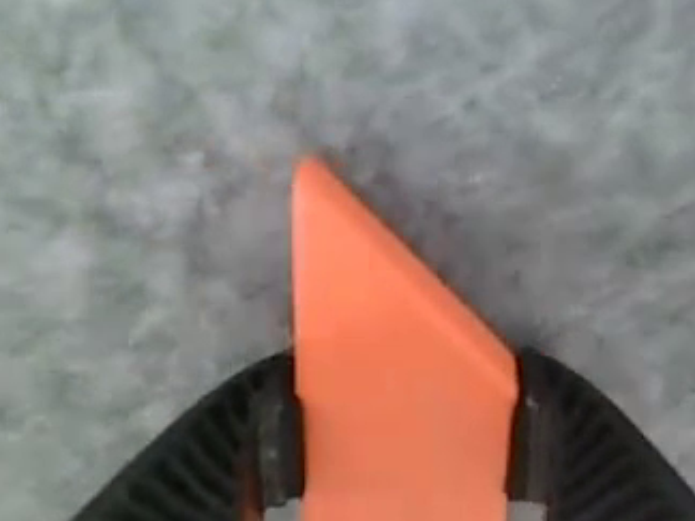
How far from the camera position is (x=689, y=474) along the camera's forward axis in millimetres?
125

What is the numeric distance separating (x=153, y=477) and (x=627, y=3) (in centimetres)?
6.9

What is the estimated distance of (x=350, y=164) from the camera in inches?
4.26

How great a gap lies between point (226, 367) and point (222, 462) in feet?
0.059

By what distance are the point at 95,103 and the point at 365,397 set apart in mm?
44

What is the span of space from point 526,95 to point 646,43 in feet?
0.044

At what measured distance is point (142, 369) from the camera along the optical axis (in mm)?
123

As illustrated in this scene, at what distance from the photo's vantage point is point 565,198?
4.26 inches

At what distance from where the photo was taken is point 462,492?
4.68 inches

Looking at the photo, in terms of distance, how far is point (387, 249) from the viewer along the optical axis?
0.108 meters

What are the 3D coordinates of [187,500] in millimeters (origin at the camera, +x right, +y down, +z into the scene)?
(-16, 24, 100)

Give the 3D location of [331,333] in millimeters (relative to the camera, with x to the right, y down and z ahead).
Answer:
(-2, 8, 111)

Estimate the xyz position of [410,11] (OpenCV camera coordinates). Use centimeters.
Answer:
(0.7, -2.6, 10.0)

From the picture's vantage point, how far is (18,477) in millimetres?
132

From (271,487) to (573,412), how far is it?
3.5cm

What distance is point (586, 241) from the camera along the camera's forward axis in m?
0.111

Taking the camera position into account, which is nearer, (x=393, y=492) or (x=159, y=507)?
(x=159, y=507)

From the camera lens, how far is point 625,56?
100mm

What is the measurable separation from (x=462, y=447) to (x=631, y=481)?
23 mm
